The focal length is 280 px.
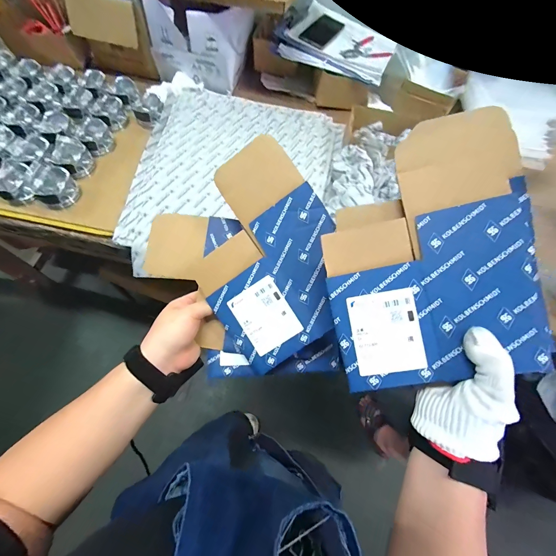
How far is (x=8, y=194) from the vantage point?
1.953 ft

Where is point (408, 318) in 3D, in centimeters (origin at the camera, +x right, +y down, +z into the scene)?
(12.1, 3.7, 25.8)

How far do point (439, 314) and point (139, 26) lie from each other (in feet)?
3.365

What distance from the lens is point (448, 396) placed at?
0.253 m

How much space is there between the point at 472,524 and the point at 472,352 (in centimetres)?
14.9

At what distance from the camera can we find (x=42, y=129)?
685mm

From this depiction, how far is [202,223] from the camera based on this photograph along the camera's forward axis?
37.6cm

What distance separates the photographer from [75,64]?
85.9 centimetres

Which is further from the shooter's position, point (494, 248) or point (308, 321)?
point (308, 321)

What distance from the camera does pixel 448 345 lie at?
25.2cm

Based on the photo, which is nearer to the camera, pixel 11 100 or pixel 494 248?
pixel 494 248

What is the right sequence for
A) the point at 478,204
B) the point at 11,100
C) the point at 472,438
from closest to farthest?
the point at 472,438 < the point at 478,204 < the point at 11,100

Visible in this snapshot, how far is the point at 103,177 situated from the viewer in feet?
2.261

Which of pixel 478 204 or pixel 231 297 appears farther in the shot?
pixel 231 297

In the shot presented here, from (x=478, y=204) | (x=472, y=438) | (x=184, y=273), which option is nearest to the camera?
(x=472, y=438)

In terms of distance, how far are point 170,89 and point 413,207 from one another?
0.834m

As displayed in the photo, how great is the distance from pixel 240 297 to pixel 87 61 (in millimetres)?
1039

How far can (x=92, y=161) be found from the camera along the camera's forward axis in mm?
678

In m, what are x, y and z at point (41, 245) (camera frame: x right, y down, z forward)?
(-1.111, -0.154, 1.310)

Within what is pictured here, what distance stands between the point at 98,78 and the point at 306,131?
23.83 inches

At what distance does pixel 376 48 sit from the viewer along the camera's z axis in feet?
2.733

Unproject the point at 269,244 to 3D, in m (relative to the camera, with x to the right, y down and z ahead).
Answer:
(-0.010, -0.039, 0.324)

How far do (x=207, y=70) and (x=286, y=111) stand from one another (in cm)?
25.6
